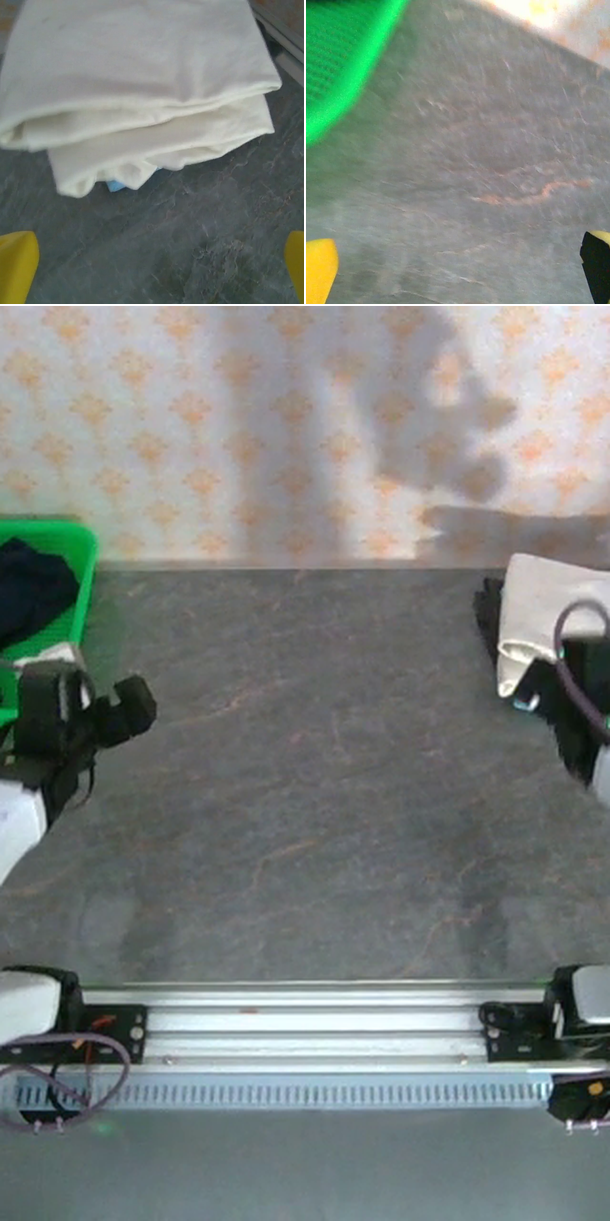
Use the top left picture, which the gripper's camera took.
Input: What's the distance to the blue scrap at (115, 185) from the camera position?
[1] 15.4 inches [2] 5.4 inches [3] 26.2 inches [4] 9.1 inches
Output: [4] 9.1 inches
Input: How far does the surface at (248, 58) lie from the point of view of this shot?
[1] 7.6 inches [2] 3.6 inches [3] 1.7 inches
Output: [1] 7.6 inches
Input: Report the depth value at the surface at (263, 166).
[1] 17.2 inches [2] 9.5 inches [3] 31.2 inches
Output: [2] 9.5 inches
